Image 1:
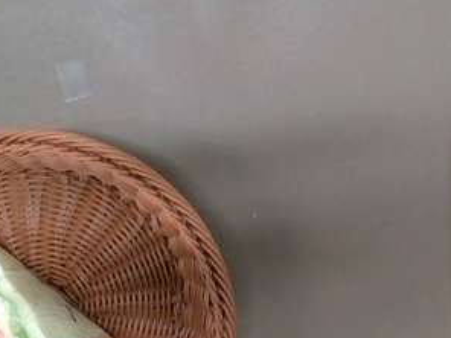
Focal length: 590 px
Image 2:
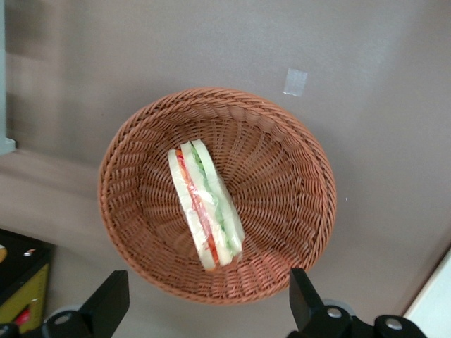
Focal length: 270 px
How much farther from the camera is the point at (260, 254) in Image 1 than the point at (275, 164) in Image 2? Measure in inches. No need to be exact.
5
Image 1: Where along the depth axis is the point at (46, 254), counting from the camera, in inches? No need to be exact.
18
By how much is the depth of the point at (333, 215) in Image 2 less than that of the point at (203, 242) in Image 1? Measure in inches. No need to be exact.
3
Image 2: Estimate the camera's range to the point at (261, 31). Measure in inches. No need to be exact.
13
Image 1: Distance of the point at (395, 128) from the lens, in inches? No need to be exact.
19
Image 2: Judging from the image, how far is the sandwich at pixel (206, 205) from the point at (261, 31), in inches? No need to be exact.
8
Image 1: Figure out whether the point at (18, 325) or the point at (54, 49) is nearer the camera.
point at (18, 325)
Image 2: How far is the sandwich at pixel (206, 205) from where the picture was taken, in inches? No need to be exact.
12
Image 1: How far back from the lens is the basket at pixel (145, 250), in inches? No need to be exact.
18
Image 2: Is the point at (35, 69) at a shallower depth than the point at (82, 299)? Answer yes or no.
Yes.
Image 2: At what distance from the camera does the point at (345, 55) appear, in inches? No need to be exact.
13
